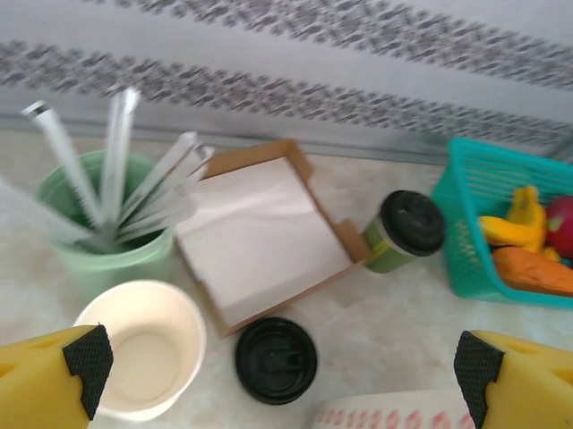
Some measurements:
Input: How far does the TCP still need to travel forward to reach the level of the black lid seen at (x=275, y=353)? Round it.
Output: Approx. 21 centimeters
